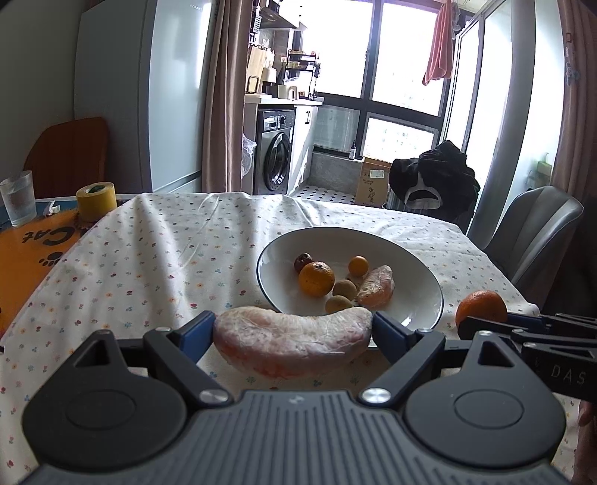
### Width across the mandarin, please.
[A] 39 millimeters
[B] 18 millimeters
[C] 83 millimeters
[A] 39 millimeters

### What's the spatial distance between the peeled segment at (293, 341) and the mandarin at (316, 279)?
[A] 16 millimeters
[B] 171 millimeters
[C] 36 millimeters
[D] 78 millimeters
[B] 171 millimeters

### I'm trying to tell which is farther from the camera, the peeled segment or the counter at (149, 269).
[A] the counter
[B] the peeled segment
[A] the counter

